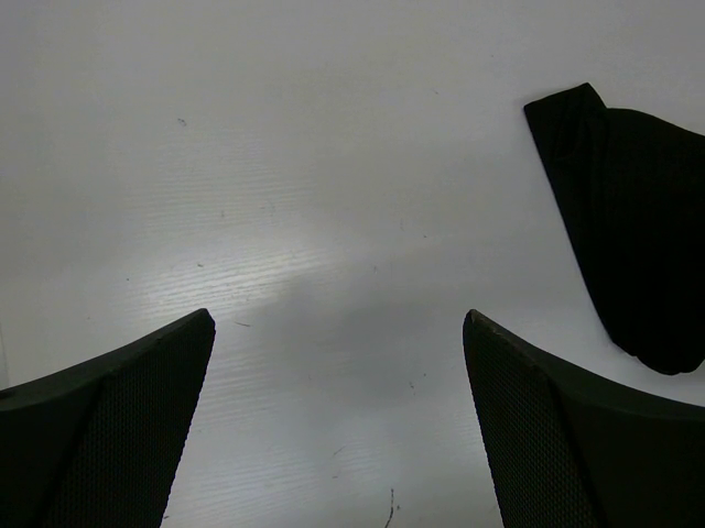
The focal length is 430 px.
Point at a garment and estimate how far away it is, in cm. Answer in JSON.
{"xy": [625, 171], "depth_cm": 38.9}
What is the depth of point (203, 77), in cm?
35.2
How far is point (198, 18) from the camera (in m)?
0.35
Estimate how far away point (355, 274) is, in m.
0.36
